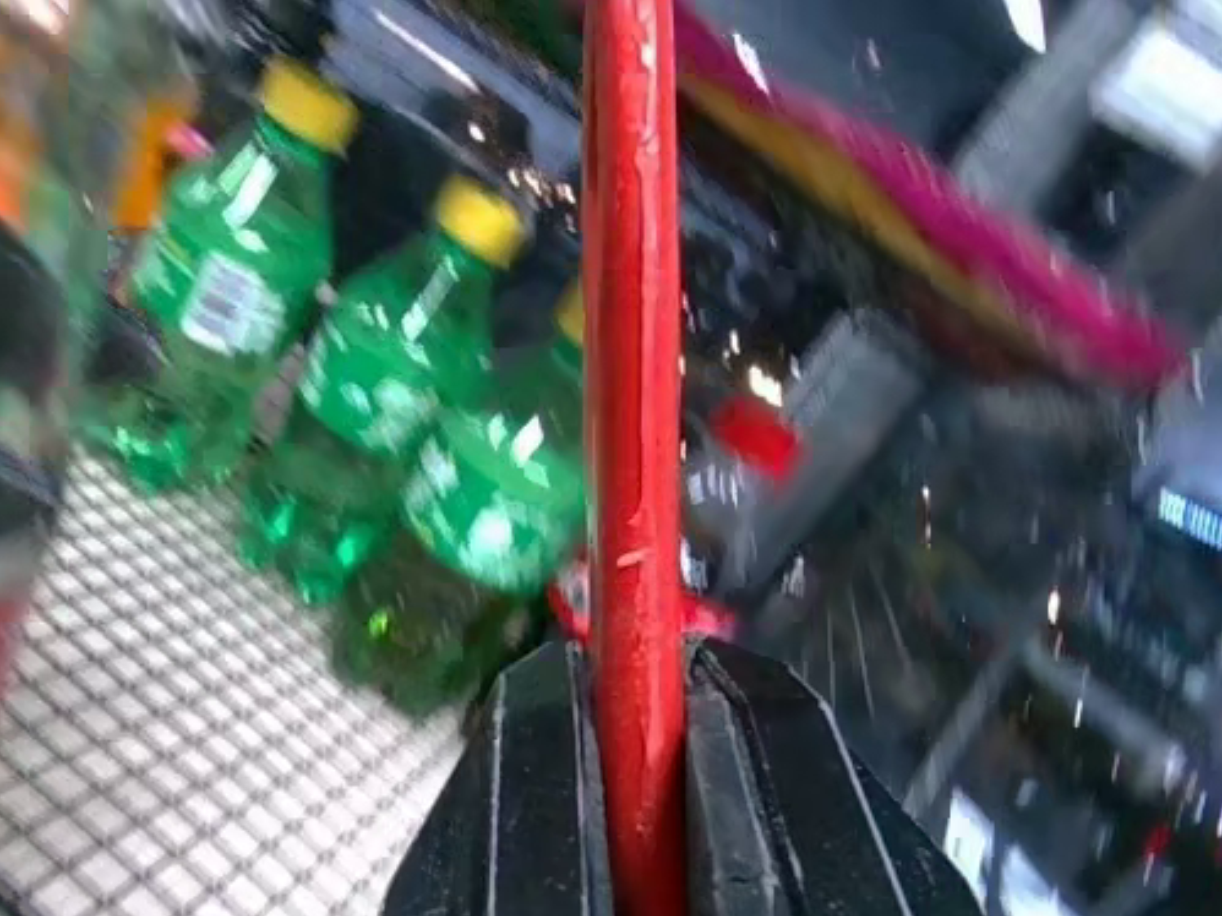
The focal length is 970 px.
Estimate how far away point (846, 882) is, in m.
0.063
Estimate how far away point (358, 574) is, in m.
0.342
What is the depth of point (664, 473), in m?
0.074
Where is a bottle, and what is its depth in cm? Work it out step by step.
Location: (400, 351)
Opposite edges: (255, 565), (506, 205)
Size in the image = √((506 - 255)² + (565 - 205)²) = 439 px
True size ≈ 15.7 cm
Distance = focal length × true size / size in the image = 970 × 15.7 / 439 = 34.7 cm
